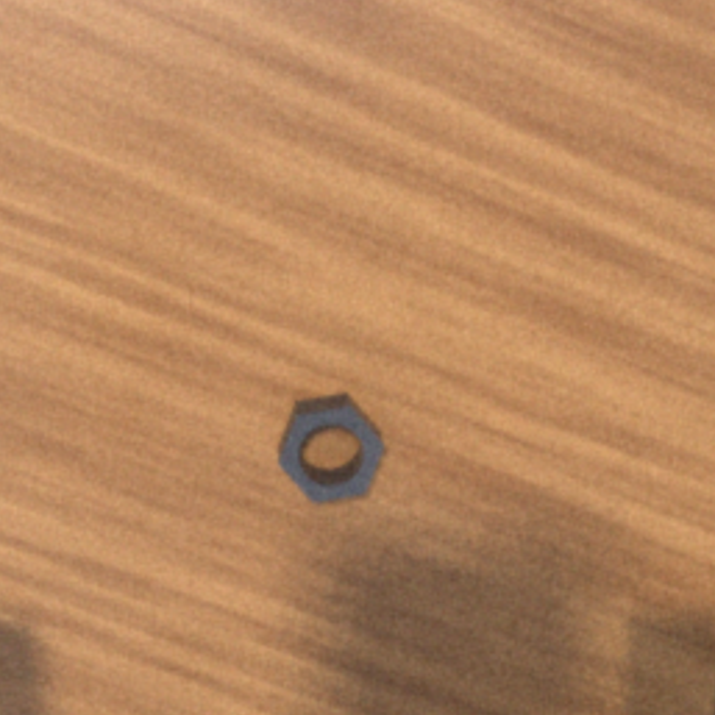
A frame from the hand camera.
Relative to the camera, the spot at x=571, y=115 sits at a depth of 17.4 centimetres.
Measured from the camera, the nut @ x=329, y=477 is 18.2 centimetres away.
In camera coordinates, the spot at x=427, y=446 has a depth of 18.5 centimetres.
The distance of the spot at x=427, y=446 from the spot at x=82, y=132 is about 6.5 centimetres.
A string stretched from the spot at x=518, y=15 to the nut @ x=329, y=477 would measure 6.8 centimetres.
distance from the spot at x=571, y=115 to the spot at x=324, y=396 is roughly 5.2 centimetres
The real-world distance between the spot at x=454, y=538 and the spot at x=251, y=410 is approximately 3.5 centimetres.
